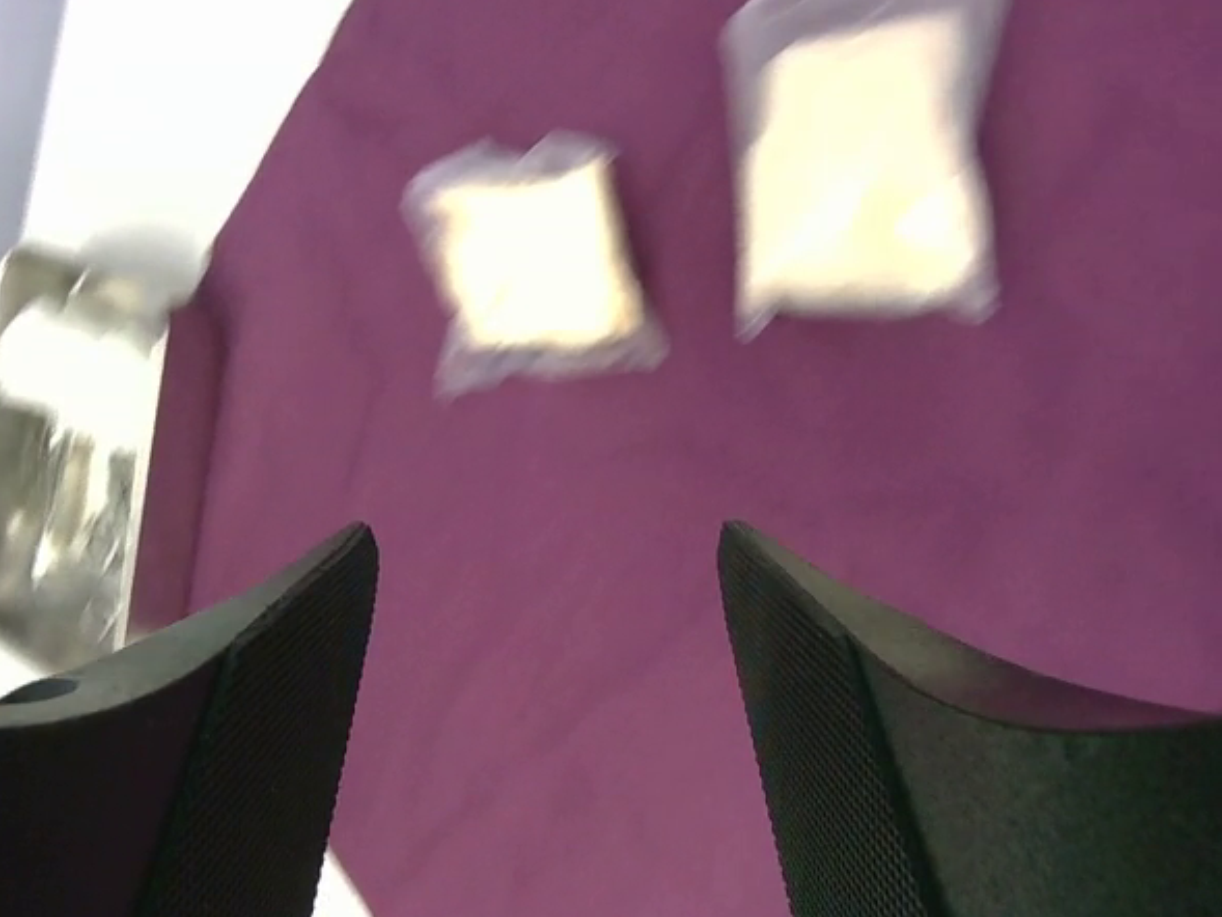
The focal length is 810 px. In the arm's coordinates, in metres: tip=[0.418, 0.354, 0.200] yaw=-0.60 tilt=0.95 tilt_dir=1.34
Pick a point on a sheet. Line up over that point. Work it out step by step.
Sheet: pixel (1011, 476)
Going straight down, the gripper lands at: (763, 476)
Gap right in the picture ~ 0.083 m
Gap up in the picture ~ 0.002 m
Picture right, in the arm's axes = (cos(yaw), sin(yaw)) = (cos(-0.60), sin(-0.60)) = (0.825, -0.565)
Picture up, in the arm's axes = (-sin(yaw), cos(yaw)) = (0.565, 0.825)
Move = gap right * picture right + gap up * picture up = 0.083 * (0.825, -0.565) + 0.002 * (0.565, 0.825) = (0.070, -0.045) m
Goal = tip + move = (0.418, 0.354) + (0.070, -0.045) = (0.488, 0.309) m
Length of the move = sqrt(0.070**2 + (-0.045)**2) = 0.083 m
Already lined up (within 0.02 m)? 0.083 >= 0.02, so no
